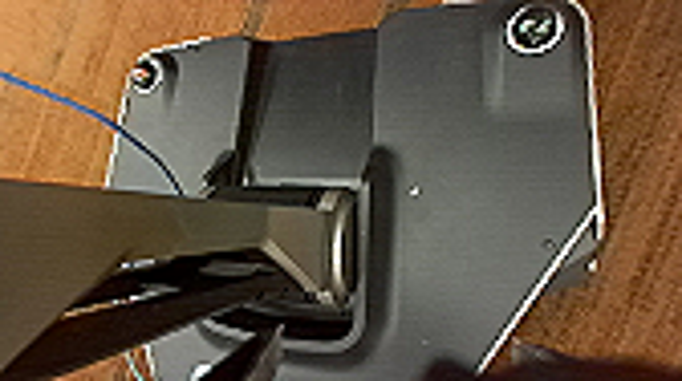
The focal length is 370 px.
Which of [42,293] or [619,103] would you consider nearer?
[42,293]

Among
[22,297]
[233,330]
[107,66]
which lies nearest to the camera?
[22,297]

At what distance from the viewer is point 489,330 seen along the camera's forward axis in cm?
35.3

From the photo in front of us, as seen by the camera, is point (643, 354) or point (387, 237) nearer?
point (387, 237)

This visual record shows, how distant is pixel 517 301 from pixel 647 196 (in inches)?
15.05

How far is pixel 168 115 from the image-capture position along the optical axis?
54.3 centimetres

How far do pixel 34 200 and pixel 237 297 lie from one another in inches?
5.73

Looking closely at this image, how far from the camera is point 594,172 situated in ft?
1.161

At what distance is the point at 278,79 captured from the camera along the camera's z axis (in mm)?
540

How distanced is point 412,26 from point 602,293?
502 millimetres

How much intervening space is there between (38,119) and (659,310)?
1491mm

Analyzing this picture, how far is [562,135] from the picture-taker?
0.370 m

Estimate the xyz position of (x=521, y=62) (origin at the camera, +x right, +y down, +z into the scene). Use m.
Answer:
(0.195, -0.137, 0.393)

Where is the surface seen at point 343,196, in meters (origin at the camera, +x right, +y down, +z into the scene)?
(0.003, 0.006, 0.354)

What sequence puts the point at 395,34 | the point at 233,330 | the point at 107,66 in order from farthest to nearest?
the point at 107,66 → the point at 395,34 → the point at 233,330

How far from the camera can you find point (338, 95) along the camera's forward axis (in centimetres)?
49.2

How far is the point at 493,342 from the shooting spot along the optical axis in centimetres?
34.9

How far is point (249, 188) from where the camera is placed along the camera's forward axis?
383 mm

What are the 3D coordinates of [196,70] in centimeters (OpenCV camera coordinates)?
(-21.2, -17.8, 54.3)

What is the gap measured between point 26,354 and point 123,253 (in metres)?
0.050

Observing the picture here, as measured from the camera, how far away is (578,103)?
0.370 metres

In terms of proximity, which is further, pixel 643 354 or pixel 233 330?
pixel 643 354

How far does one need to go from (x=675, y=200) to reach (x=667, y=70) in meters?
0.202
